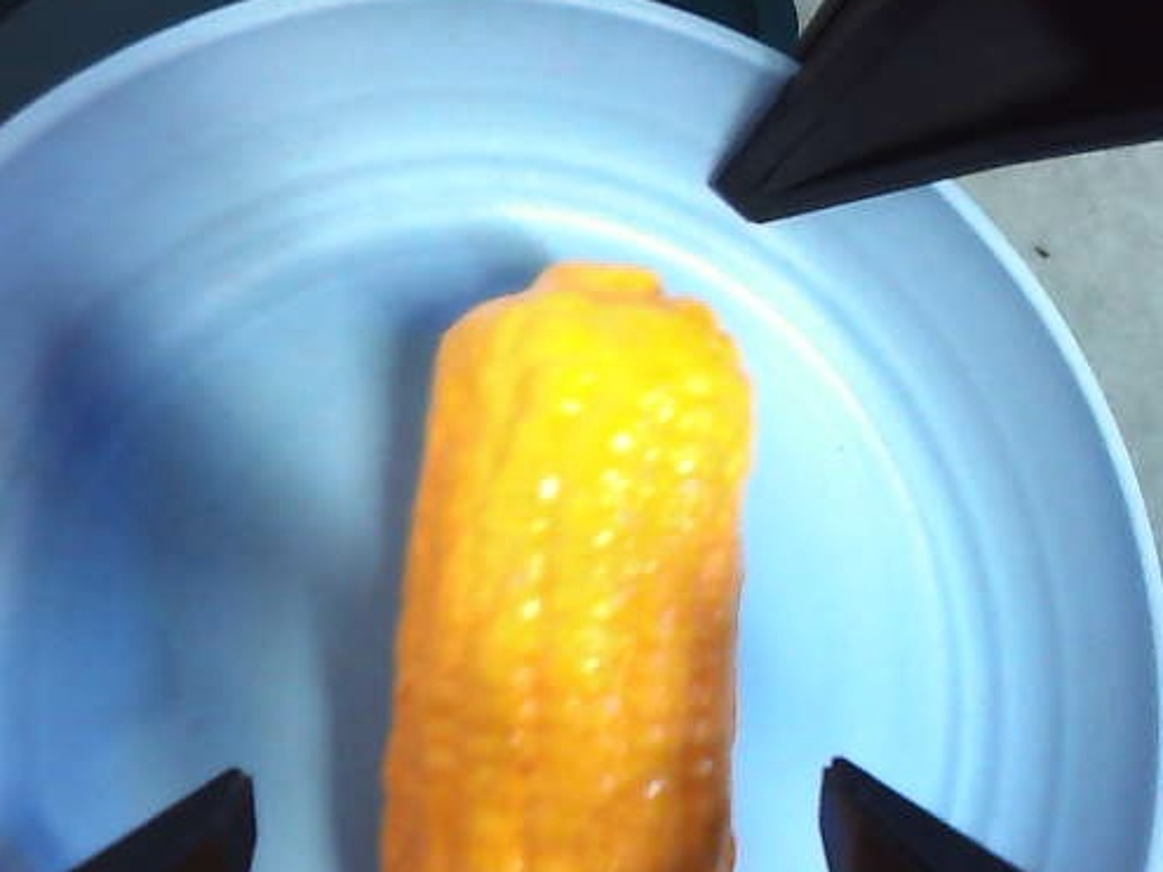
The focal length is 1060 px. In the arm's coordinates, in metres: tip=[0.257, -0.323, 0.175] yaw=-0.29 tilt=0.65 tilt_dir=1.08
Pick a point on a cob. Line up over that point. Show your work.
Cob: pixel (560, 727)
Where the gripper would land: (518, 801)
Error right in the image ≈ 0.006 m
Error up in the image ≈ 0.011 m
Image right, in the arm's axes = (cos(yaw), sin(yaw)) = (cos(-0.29), sin(-0.29)) = (0.958, -0.286)
Image up, in the arm's axes = (-sin(yaw), cos(yaw)) = (0.286, 0.958)
Move = error right × image right + error up × image up = 0.006 × (0.958, -0.286) + 0.011 × (0.286, 0.958) = (0.009, 0.009) m
Target = tip + move = (0.257, -0.323) + (0.009, 0.009) = (0.266, -0.314) m
Distance to move = √(0.009² + 0.009²) = 0.013 m
Lined up to begin with (within 0.02 m)? 0.013 < 0.02, so yes
